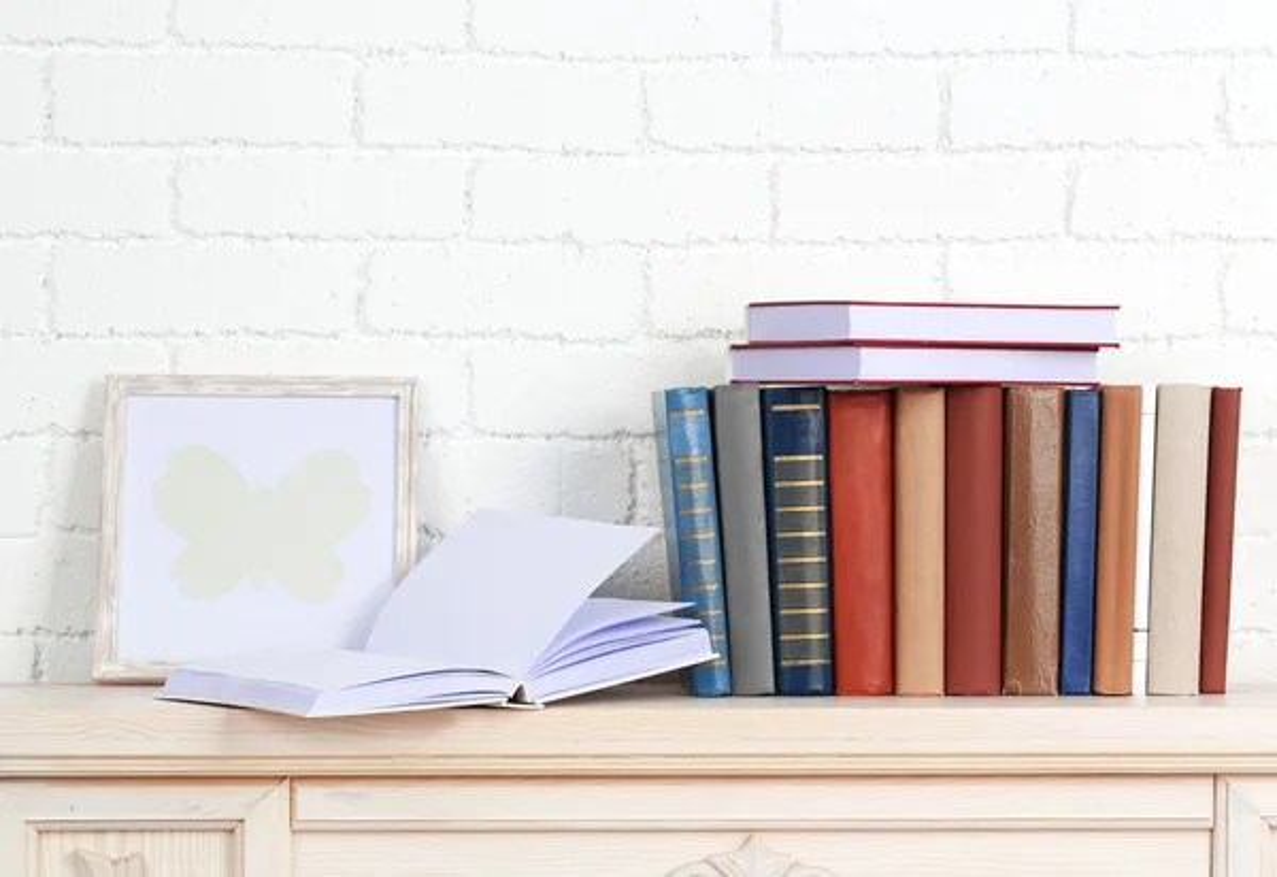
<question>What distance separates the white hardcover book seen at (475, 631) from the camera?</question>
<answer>1.57 m</answer>
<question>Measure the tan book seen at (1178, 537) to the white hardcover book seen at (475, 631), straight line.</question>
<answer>0.48 m</answer>
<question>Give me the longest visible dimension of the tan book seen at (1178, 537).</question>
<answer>0.21 m</answer>
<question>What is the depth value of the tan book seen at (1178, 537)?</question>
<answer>1.61 m</answer>
